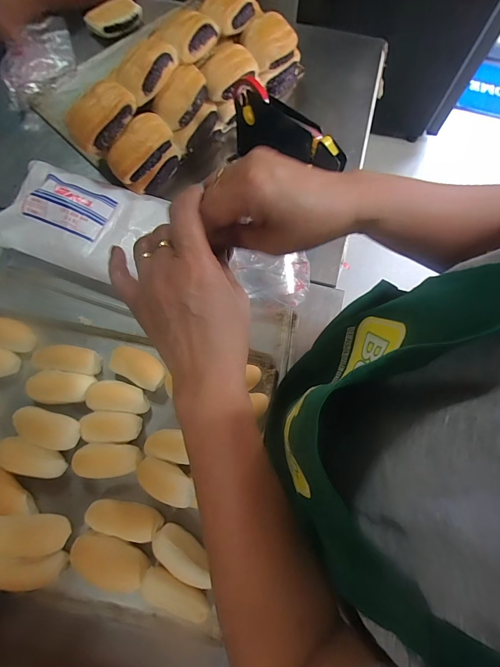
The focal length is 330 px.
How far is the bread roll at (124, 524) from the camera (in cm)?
39.4
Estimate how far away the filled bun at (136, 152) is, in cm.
51.2
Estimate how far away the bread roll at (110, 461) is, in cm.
41.4
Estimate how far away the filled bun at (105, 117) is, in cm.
49.1
